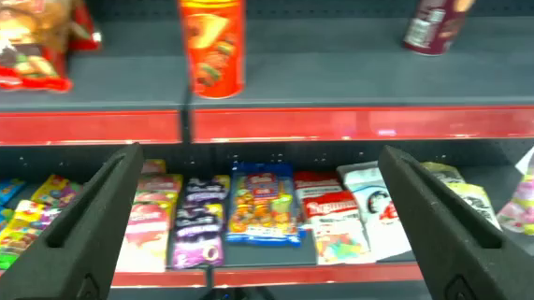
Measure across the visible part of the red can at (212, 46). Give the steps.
True size ≈ 6.6 cm
Edges: (185, 46), (244, 46)
Size in the image = 244 - 185 = 59 px
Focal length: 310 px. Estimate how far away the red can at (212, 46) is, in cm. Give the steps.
Distance from the camera = focal length × true size / size in the image = 310 × 6.6 / 59 = 34.7 cm
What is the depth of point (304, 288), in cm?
102.5
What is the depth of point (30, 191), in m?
0.804
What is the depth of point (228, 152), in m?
0.802
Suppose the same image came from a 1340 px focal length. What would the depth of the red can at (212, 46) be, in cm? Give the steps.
Distance from the camera = focal length × true size / size in the image = 1340 × 6.6 / 59 = 149.9 cm
